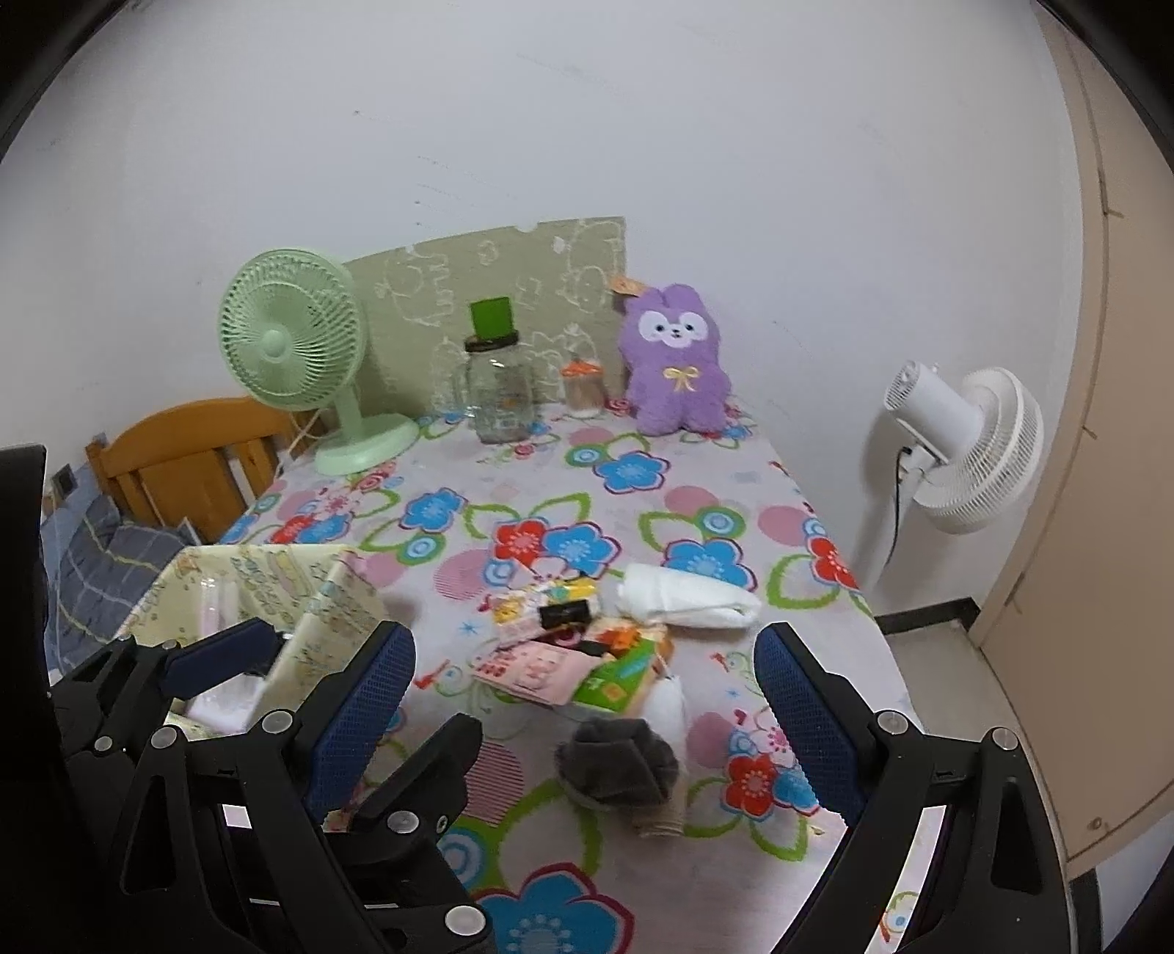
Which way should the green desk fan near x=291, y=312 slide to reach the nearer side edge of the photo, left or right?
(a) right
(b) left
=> b
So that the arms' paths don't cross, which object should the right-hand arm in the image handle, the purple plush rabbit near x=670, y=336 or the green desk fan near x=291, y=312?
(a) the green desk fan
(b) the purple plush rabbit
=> b
